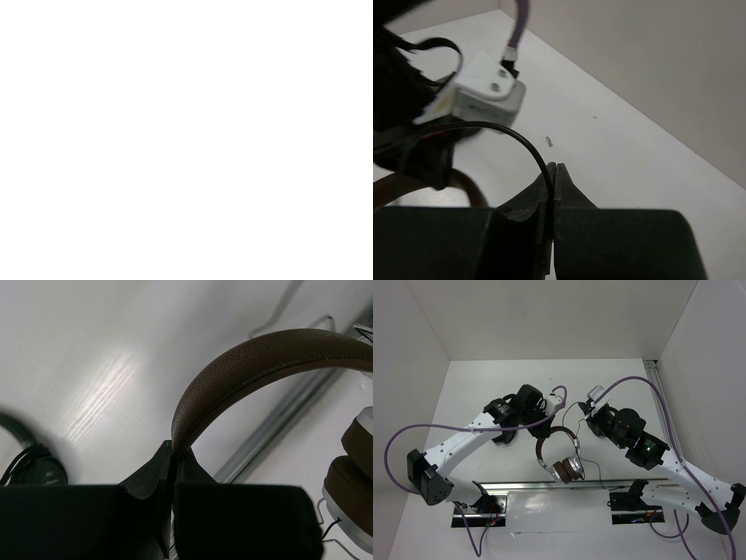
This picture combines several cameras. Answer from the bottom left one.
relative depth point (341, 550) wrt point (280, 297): 14.6 cm
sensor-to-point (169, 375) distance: 30.4 cm
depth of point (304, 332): 10.2 cm
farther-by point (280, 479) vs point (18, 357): 10.8 cm
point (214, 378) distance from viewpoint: 10.8 cm
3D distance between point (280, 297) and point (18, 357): 33.7 cm
